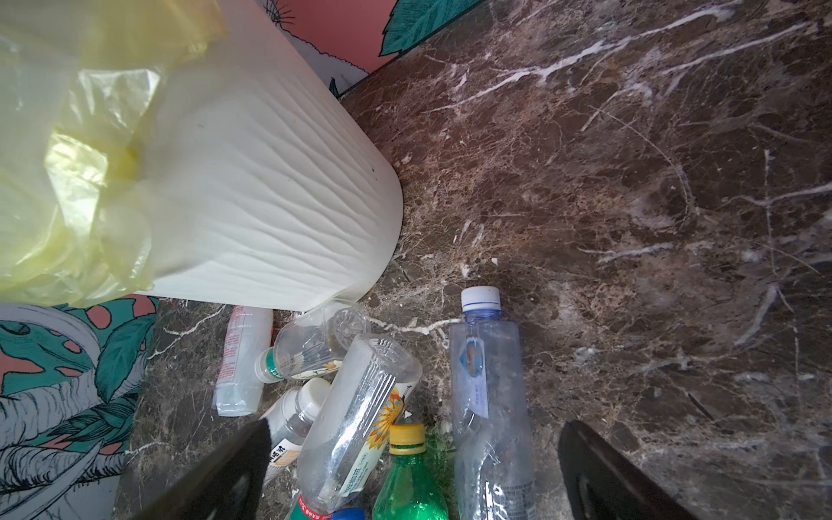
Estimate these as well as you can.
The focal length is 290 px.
Are my finger tips less than 27 cm off from the white cap near (481, 297)? Reply YES or NO.
YES
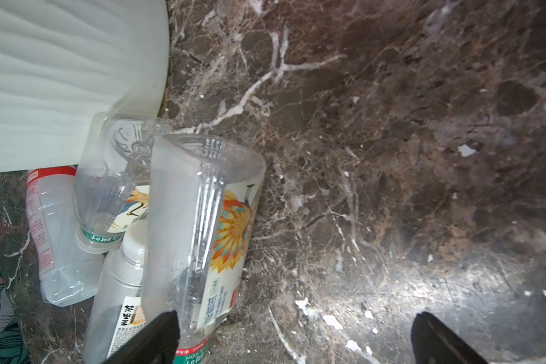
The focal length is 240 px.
Are my finger tips less than 14 cm off from the bottle near (69, 268)? Reply YES or NO.
NO
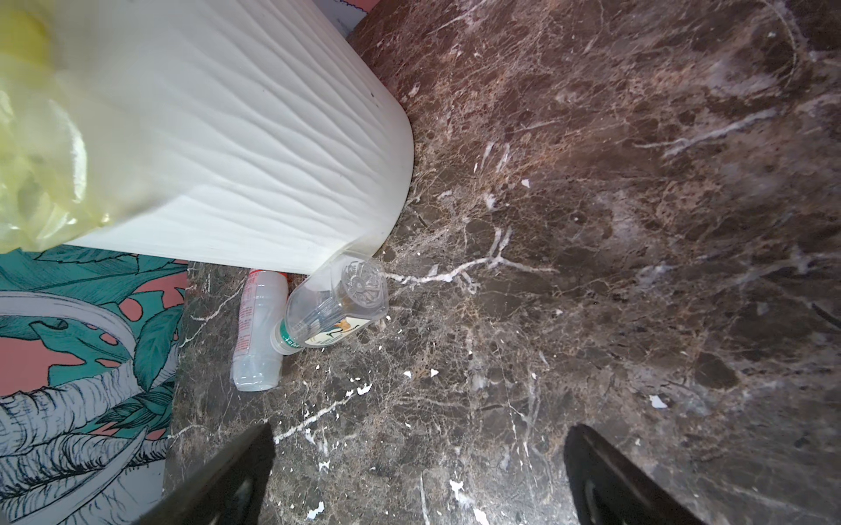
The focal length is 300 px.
Are my finger tips less than 33 cm off from the bottle near (340, 299)? Reply YES or NO.
YES
